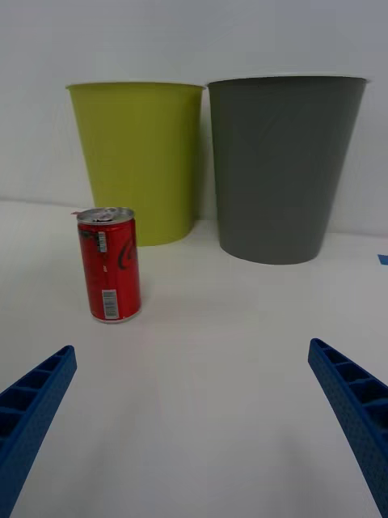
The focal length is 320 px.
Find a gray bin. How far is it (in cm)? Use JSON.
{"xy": [278, 163], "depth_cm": 37.2}
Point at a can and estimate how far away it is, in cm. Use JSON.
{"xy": [108, 244], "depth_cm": 27.6}
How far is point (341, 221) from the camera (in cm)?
55.6
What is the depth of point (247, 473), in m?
0.181
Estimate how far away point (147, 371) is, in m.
0.256
